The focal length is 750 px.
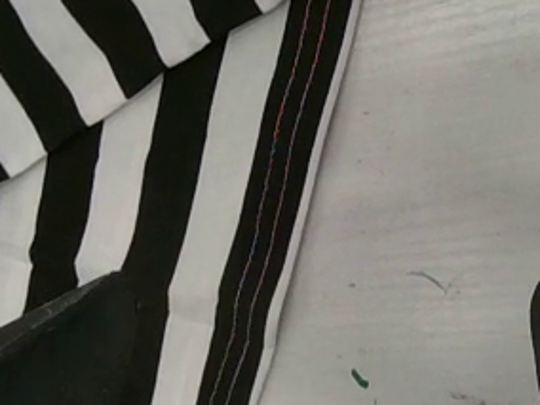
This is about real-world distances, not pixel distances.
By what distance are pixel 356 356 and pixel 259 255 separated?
49 millimetres

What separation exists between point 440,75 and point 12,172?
0.159 m

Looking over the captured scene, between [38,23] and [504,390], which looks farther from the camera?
[38,23]

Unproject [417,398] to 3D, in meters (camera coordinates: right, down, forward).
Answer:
(0.051, 0.068, 0.252)

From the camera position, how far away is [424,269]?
0.790 ft

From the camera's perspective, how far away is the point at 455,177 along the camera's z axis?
0.231 metres

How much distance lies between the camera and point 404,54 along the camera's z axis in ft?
0.747

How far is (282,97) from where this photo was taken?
243 millimetres

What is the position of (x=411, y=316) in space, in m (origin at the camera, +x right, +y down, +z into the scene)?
(0.048, 0.038, 0.247)

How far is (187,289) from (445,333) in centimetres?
9.4

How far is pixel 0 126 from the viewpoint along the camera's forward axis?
0.283 meters

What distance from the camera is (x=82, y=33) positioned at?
0.868 ft

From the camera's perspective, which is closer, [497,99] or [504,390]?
[497,99]

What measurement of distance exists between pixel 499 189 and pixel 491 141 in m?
0.015

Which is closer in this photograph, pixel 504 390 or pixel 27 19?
pixel 504 390

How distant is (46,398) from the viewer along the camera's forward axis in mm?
113

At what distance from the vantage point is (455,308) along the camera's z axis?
0.788 feet

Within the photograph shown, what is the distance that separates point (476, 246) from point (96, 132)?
0.138m

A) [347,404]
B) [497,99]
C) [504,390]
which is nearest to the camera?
[497,99]

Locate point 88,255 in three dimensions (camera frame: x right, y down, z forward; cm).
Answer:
(-6.6, 2.0, 28.5)

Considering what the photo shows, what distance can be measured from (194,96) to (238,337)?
0.087 metres

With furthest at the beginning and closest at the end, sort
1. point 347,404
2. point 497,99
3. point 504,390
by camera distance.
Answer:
point 347,404, point 504,390, point 497,99

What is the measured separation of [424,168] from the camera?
0.233 meters
